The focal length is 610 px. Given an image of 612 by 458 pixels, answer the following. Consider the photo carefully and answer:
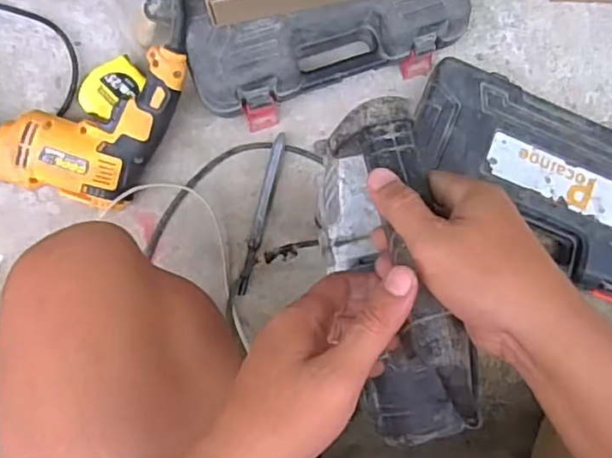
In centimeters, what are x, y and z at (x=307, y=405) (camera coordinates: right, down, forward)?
(0.2, 8.6, 30.2)

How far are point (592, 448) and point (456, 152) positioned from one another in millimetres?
445

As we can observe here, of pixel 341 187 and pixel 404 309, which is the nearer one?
pixel 404 309

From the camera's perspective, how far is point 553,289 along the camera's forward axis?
0.298 metres

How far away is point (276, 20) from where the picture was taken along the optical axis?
654 mm

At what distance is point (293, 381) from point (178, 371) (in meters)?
0.156

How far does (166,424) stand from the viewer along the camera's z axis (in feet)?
1.362

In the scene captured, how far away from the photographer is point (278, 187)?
0.744m

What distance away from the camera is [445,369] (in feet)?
1.238

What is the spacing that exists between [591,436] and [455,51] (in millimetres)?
573

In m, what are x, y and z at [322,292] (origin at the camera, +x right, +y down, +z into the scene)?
(0.011, 0.037, 0.360)

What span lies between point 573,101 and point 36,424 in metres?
0.695

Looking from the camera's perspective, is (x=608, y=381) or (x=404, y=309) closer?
(x=608, y=381)

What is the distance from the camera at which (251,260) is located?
73.2 cm

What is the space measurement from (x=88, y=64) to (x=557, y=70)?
58.3 centimetres

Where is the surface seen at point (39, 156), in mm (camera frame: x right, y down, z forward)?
(-282, -78, 668)

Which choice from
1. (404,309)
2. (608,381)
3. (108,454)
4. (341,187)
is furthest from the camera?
(341,187)

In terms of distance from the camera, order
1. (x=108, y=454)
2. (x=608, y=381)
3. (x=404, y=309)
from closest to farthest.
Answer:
1. (x=608, y=381)
2. (x=404, y=309)
3. (x=108, y=454)

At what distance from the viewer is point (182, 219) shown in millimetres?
736

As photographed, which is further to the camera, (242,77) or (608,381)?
(242,77)

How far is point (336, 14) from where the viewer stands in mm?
669

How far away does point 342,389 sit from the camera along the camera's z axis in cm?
30.6

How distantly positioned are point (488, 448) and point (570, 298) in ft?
1.630
